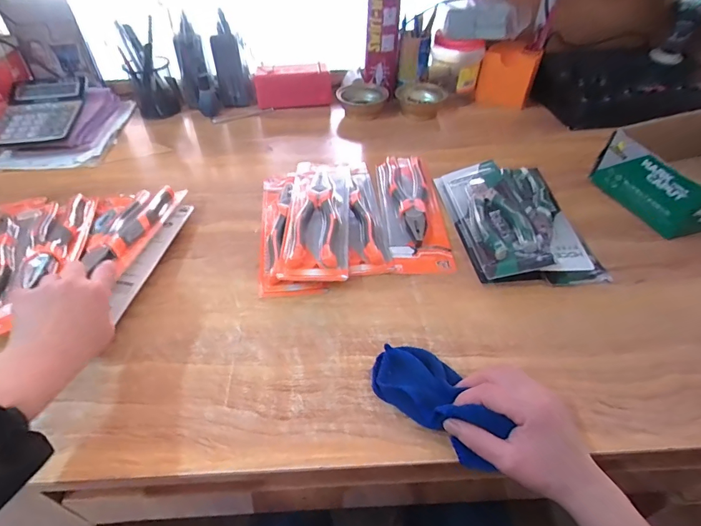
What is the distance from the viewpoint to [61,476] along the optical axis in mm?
337

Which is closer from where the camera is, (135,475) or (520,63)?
(135,475)

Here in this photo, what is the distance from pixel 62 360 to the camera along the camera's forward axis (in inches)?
12.59

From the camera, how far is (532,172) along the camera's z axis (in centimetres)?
63.1

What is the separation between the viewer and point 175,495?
1.352 feet

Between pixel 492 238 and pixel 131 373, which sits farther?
pixel 492 238

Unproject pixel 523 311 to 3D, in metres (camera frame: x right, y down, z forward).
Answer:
(0.191, 0.054, 0.468)

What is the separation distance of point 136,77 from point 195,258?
486 mm

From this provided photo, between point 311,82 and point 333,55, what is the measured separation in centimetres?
9.4

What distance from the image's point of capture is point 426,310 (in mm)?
474

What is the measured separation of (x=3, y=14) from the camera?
740 mm

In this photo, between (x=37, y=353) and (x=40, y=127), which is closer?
(x=37, y=353)

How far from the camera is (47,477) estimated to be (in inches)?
13.20

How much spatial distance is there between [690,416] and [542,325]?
143 mm

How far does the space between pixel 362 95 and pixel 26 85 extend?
666mm

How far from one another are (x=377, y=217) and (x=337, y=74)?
0.461 m

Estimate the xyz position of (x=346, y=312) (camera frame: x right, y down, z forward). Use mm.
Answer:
(-5, 56, 468)

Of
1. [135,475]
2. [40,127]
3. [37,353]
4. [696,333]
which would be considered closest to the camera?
[37,353]

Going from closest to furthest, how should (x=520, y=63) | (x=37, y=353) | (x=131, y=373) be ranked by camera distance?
1. (x=37, y=353)
2. (x=131, y=373)
3. (x=520, y=63)

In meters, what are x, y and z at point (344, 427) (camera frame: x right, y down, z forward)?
(-0.006, 0.150, 0.376)

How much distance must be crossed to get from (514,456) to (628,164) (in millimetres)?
480

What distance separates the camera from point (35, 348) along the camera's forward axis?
310mm

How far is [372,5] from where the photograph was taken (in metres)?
0.768
